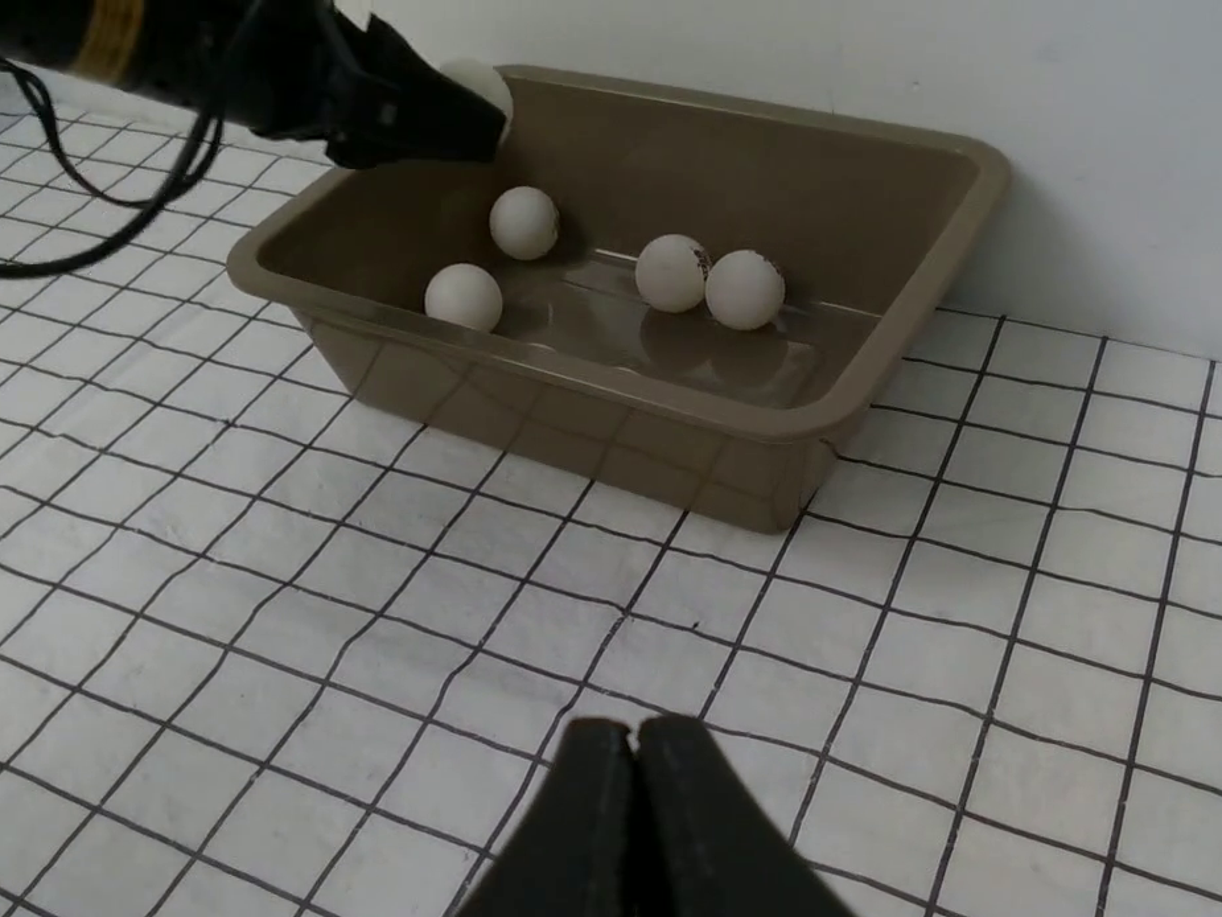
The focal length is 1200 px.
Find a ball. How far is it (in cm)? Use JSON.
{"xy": [675, 262], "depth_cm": 62.1}
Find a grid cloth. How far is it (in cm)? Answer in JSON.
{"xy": [176, 632], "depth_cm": 51.9}
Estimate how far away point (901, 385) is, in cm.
59.0
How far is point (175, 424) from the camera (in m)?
0.630
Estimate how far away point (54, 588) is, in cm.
54.8
